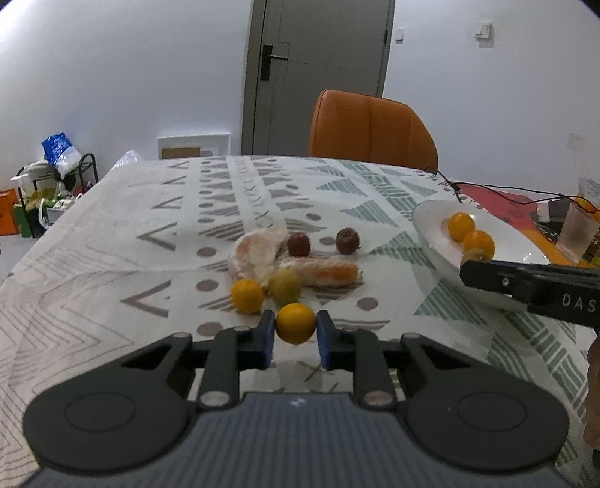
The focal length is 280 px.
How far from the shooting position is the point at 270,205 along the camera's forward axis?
335 mm

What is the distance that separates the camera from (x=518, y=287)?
12.2cm

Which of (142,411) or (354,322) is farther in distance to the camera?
(354,322)

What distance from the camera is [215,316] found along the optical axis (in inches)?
7.72

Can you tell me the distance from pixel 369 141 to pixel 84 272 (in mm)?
854

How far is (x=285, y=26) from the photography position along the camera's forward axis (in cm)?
126.0

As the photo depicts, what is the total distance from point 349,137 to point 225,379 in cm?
82.9

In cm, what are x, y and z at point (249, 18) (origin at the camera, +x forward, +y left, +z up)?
(118.7, 27.9, 134.8)

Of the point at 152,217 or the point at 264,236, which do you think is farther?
the point at 152,217

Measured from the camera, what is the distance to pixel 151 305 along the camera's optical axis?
194 mm

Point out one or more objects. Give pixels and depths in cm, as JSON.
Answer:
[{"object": "counter", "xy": [113, 263], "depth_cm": 22.2}]

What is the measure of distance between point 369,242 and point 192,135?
1553 millimetres

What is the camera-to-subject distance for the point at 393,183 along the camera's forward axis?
481 mm

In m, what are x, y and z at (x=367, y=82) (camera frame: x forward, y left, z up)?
(1.551, -0.459, 1.099)

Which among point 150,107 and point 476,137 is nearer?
point 476,137

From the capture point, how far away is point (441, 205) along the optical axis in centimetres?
33.8

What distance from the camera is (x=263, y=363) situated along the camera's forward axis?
0.316 feet

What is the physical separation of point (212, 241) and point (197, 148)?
1517mm
